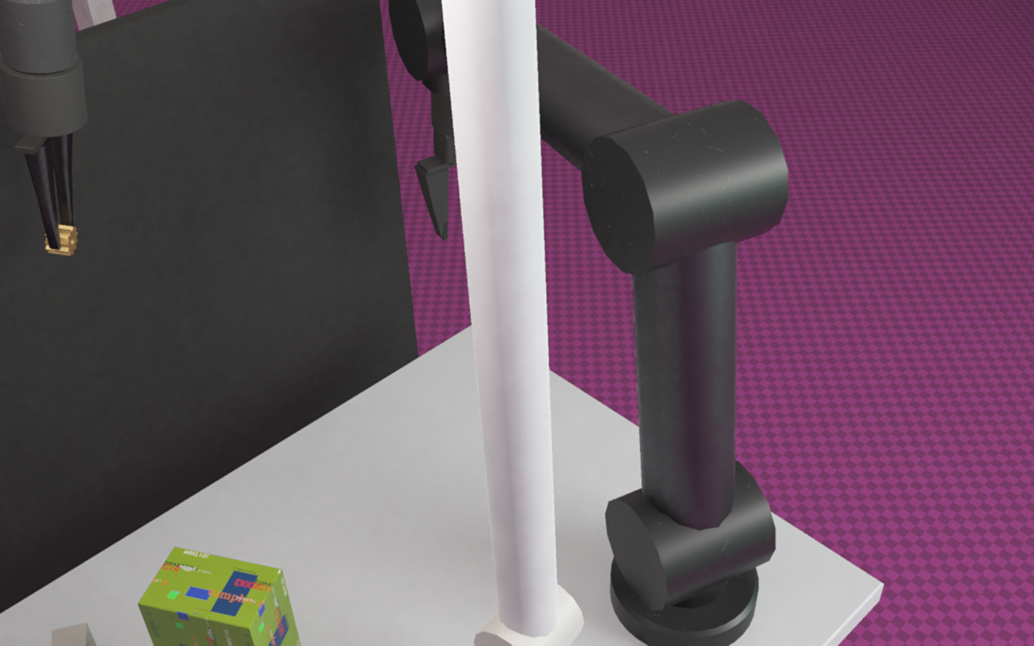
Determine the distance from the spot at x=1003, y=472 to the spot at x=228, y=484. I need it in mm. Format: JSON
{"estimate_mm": 1709}
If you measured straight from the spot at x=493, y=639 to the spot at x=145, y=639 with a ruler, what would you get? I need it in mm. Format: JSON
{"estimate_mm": 385}
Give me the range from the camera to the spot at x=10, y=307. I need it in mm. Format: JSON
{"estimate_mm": 1098}
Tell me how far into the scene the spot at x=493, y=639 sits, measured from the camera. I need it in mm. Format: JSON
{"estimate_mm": 856}
